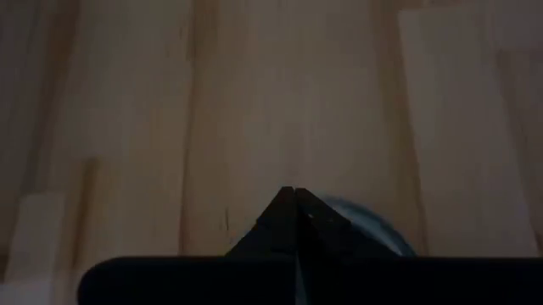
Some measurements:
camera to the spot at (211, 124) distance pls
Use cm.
about 17.8 cm
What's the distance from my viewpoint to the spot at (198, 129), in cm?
about 18.0 cm
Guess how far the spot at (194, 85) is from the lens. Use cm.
about 18.8 cm
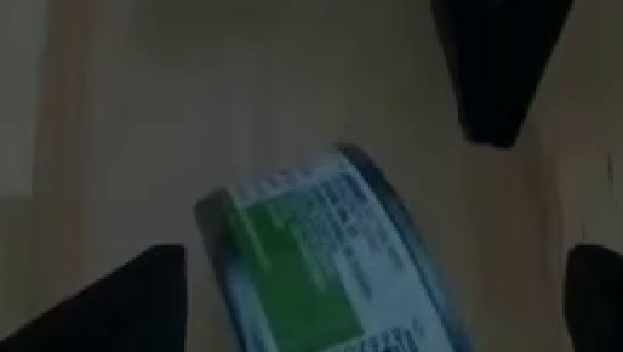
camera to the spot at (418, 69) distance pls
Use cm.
about 22.3 cm
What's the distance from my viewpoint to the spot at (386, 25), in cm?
about 22.5 cm
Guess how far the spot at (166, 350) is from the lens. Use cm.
about 9.3 cm
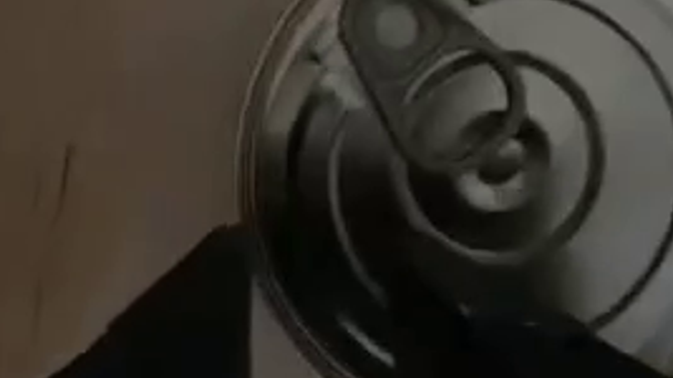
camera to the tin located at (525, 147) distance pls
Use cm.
about 16.3 cm
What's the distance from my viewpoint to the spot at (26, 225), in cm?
about 15.2 cm
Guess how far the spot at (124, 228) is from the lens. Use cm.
about 15.5 cm
